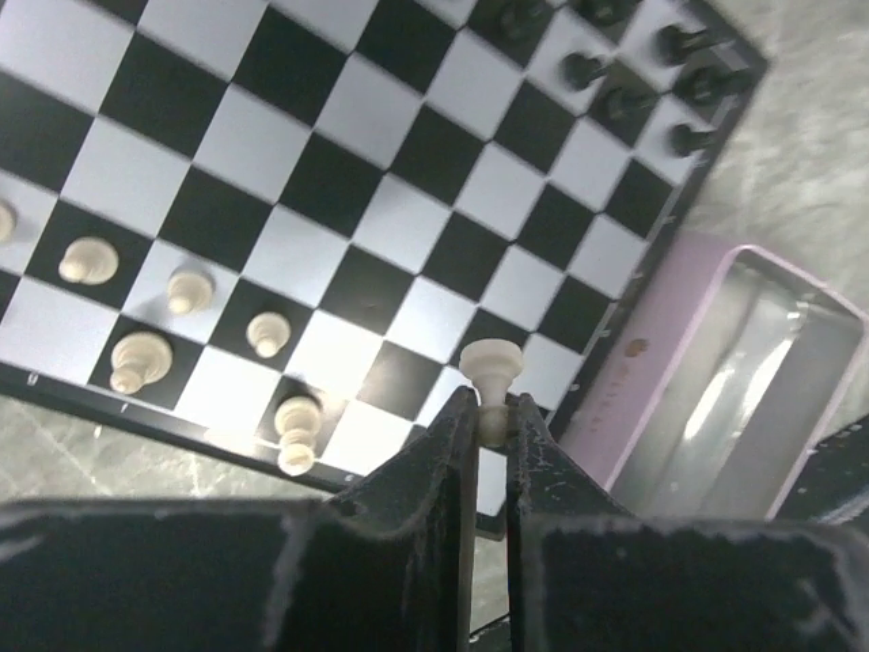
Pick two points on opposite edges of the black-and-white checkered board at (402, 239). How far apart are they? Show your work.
Actual size ~ 25.5 cm
Edges: (12, 239), (648, 239)
Apparent size = 648 - 12 = 636 px
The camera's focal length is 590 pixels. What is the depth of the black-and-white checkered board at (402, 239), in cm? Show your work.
Depth = focal length * actual size / apparent size = 590 * 25.5 / 636 = 23.7 cm
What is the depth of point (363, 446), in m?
0.269
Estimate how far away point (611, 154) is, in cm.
27.0
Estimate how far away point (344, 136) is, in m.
0.229
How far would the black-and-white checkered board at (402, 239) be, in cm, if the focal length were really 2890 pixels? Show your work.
Depth = focal length * actual size / apparent size = 2890 * 25.5 / 636 = 115.9 cm
